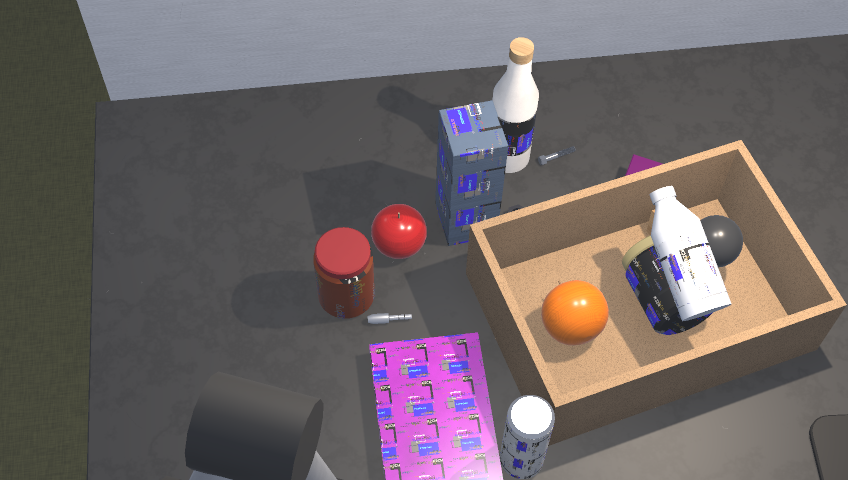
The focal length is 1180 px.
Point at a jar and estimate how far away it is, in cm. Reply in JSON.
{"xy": [344, 272], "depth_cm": 142.2}
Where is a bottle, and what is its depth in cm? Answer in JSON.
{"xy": [686, 257], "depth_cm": 138.6}
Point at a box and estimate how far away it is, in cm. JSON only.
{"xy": [469, 168], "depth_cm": 143.3}
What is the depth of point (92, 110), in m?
2.874
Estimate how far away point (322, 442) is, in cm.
142.9
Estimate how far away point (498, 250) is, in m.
1.512
